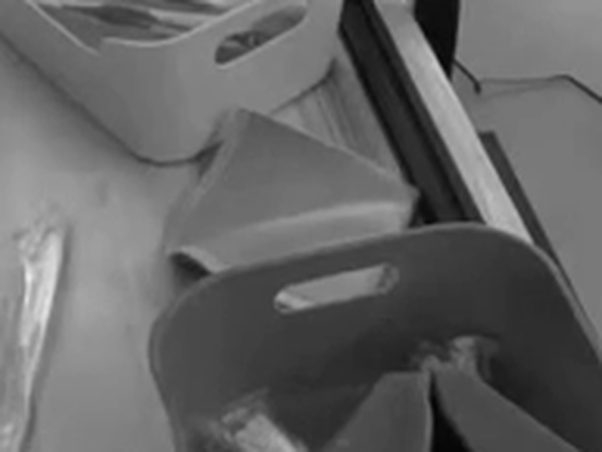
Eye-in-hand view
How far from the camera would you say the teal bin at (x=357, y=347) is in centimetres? 38.5
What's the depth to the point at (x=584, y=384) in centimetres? 33.6
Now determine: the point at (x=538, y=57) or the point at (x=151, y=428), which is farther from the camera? point at (x=538, y=57)
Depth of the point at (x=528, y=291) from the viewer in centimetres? 36.0
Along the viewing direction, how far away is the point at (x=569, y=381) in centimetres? 34.3
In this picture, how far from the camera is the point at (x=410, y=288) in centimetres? 37.2
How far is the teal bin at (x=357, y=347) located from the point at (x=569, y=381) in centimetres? 8.3
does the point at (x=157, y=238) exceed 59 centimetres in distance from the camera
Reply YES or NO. NO.
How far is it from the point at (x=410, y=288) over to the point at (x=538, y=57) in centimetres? 155.8
